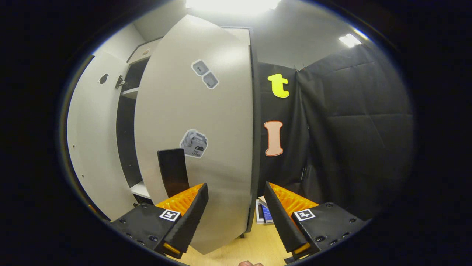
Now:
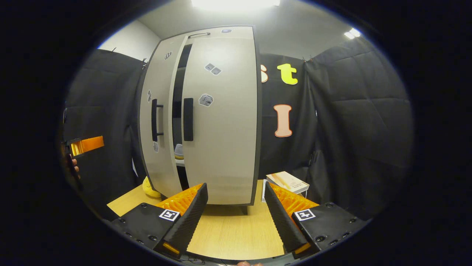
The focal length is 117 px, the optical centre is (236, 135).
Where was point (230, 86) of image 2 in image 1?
[219, 115]
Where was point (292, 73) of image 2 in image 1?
[284, 84]
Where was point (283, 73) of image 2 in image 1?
[274, 84]
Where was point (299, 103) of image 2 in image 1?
[290, 119]
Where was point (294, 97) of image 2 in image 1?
[285, 112]
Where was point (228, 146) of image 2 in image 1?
[220, 190]
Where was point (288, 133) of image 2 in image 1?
[279, 151]
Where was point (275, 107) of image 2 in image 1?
[265, 124]
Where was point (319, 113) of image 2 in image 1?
[311, 129]
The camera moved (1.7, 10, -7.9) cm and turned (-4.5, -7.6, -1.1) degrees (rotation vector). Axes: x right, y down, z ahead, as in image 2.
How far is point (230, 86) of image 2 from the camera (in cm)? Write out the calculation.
Match in image 1: (219, 115)
Lens distortion: too large to triangulate
Depth: about 33.4 cm
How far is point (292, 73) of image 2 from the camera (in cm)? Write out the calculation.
Match in image 1: (284, 84)
Lens distortion: too large to triangulate
Depth: about 90.3 cm
